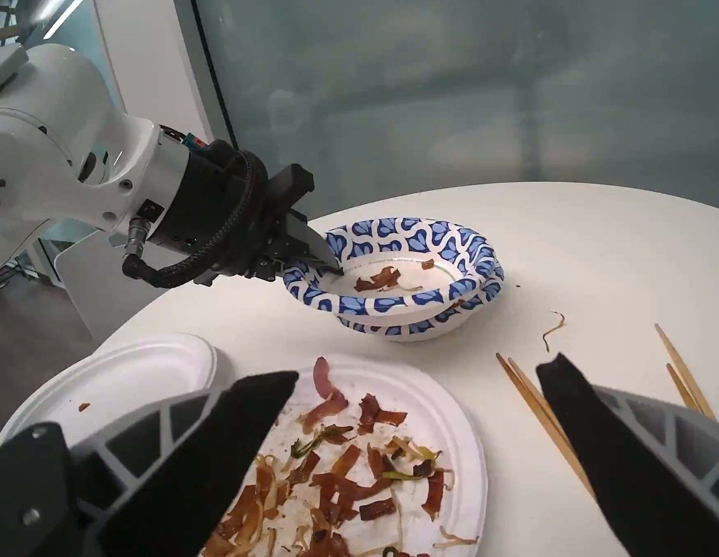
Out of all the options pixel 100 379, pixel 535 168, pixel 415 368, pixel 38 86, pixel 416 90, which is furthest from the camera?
pixel 416 90

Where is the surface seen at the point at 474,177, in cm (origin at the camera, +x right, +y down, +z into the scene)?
(26.5, -24.1, 90.5)

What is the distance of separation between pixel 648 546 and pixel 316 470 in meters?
0.252

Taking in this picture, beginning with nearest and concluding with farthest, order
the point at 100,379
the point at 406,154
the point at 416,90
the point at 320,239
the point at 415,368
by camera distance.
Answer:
the point at 415,368, the point at 320,239, the point at 100,379, the point at 416,90, the point at 406,154

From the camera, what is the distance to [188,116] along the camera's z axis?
4.105 ft

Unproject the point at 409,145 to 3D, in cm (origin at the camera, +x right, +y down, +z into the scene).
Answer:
(11.7, -33.0, 96.1)

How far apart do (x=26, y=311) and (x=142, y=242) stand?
4209 mm

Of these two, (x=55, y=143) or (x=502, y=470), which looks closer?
(x=55, y=143)

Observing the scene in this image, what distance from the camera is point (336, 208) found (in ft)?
3.948

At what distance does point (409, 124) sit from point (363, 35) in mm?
229

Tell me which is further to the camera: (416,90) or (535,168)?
(416,90)

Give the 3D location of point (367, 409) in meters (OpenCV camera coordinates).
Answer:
(0.004, 0.104, 0.317)

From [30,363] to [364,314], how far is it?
10.178 ft

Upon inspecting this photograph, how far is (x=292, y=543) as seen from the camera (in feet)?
0.768

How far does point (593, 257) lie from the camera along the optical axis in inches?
17.27

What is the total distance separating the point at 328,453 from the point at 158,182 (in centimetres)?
21.7

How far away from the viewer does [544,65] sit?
2.286ft

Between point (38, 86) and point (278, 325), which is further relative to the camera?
point (278, 325)

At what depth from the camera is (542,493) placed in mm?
220

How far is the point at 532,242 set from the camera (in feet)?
1.682

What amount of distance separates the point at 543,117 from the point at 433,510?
2.537 feet

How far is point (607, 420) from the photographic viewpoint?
0.071 m

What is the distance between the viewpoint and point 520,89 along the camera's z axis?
2.456 feet
